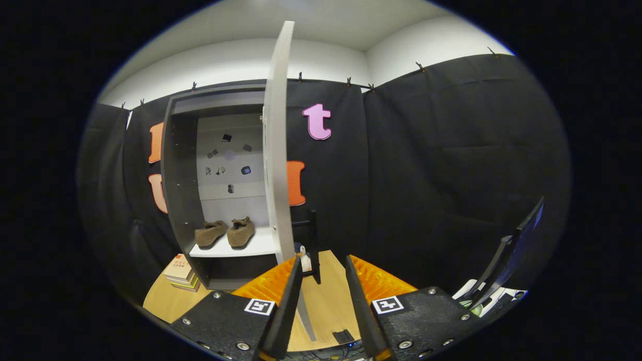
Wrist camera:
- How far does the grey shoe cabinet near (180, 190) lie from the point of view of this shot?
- 49.5 centimetres
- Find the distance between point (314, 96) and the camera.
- 105.7 centimetres
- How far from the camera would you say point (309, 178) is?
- 106.4 centimetres
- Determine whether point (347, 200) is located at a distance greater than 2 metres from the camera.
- no
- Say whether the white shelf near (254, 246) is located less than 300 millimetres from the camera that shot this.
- no
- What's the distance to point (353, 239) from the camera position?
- 116.6 centimetres
